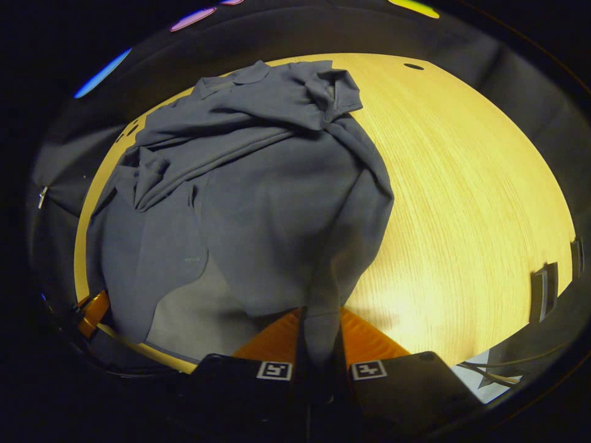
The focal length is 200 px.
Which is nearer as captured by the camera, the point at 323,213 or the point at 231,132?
the point at 323,213

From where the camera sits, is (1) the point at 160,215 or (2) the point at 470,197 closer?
(2) the point at 470,197

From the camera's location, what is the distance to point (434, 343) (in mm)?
100

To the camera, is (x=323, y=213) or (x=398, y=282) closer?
(x=398, y=282)

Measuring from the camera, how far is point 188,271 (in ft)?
0.528

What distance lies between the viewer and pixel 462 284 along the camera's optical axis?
0.373 feet

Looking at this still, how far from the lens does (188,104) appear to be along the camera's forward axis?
0.321 m

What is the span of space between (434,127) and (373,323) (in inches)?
10.51

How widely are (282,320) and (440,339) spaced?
0.132m

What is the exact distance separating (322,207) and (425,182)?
106mm

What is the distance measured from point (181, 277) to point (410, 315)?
0.204 m

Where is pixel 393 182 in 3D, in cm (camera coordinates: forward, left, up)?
(16.4, -9.0, 4.2)

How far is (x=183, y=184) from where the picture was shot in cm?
19.7

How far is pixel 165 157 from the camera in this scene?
237mm

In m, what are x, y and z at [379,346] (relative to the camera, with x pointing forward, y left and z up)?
(0.077, -0.042, -0.075)

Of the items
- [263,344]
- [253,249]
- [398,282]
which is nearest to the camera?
[263,344]

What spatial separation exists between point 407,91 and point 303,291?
0.370 m

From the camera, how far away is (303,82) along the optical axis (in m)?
0.195

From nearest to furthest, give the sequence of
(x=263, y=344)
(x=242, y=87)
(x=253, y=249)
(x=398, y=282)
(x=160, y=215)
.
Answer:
(x=263, y=344)
(x=398, y=282)
(x=253, y=249)
(x=160, y=215)
(x=242, y=87)

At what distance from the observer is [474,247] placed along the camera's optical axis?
0.122 metres

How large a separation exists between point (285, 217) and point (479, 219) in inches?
7.43

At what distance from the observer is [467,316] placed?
10.0 centimetres

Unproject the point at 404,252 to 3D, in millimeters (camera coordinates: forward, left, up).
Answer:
(138, -87, -28)
